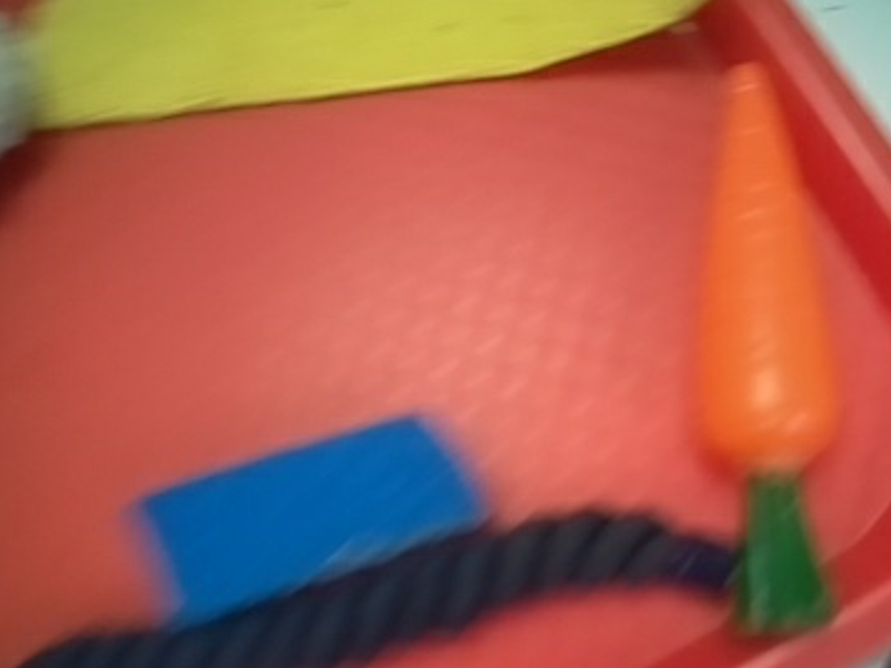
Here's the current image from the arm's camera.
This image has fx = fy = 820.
With a dark bar growing down from the image's top, would the carrot stay uncovered longer than the small blue block located at (279, 522)? -> No
If the picture were mirrored horizontally, on which side of the small blue block located at (279, 522) would the carrot show up, right or left? -> Left
Suppose this picture is shown in a mirrored, selfie-style preview. Does the carrot appear on the right or left side of the small blue block located at (279, 522)? -> Left
Which is nearer to bumping into the bottom border of the picture: the small blue block located at (279, 522) or the carrot? -> The small blue block
